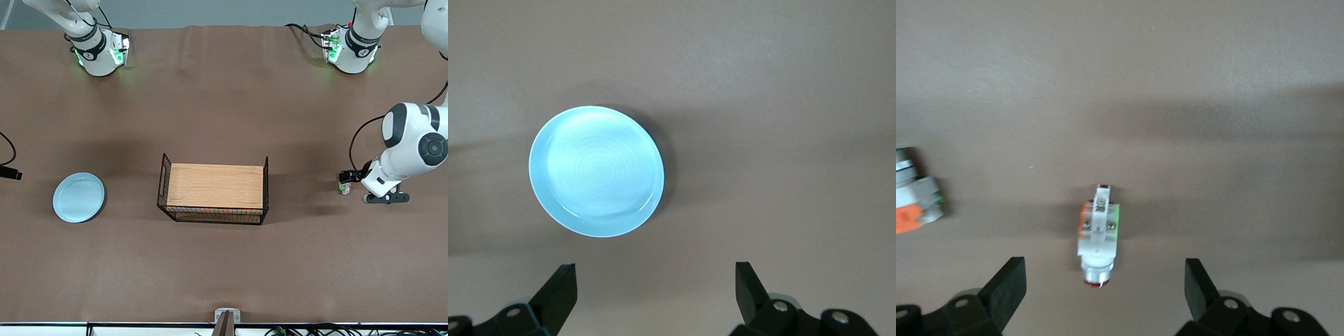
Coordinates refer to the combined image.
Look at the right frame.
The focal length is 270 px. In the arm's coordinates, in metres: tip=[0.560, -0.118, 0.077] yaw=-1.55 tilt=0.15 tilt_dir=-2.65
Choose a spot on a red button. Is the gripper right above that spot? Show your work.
Red button: at (1098, 234)
Where the gripper would land: (1104, 236)
Gap right in the image ≈ -0.005 m
Gap up in the image ≈ 0.002 m
Image right, in the arm's axes = (cos(yaw), sin(yaw)) = (cos(-1.55), sin(-1.55)) = (0.021, -1.000)
Image up, in the arm's axes = (-sin(yaw), cos(yaw)) = (1.000, 0.021)
Move = gap right * image right + gap up * image up = -0.005 * (0.021, -1.000) + 0.002 * (1.000, 0.021) = (0.002, 0.005) m
Target = tip + move = (0.560, -0.118) + (0.002, 0.005) = (0.562, -0.113) m
Length of the move = sqrt(0.002^2 + 0.005^2) = 0.005 m
Lined up (within 0.02 m)? 0.005 < 0.02, so yes
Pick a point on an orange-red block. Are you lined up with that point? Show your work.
Orange-red block: at (913, 203)
Where the gripper would land: (1104, 236)
Gap right in the image ≈ -0.143 m
Gap up in the image ≈ 0.031 m
Image right, in the arm's axes = (cos(yaw), sin(yaw)) = (cos(-1.55), sin(-1.55)) = (0.021, -1.000)
Image up, in the arm's axes = (-sin(yaw), cos(yaw)) = (1.000, 0.021)
Move = gap right * image right + gap up * image up = -0.143 * (0.021, -1.000) + 0.031 * (1.000, 0.021) = (0.028, 0.144) m
Target = tip + move = (0.560, -0.118) + (0.028, 0.144) = (0.588, 0.026) m
Length of the move = sqrt(0.028^2 + 0.144^2) = 0.147 m
Lined up (within 0.02 m)? 0.147 >= 0.02, so no
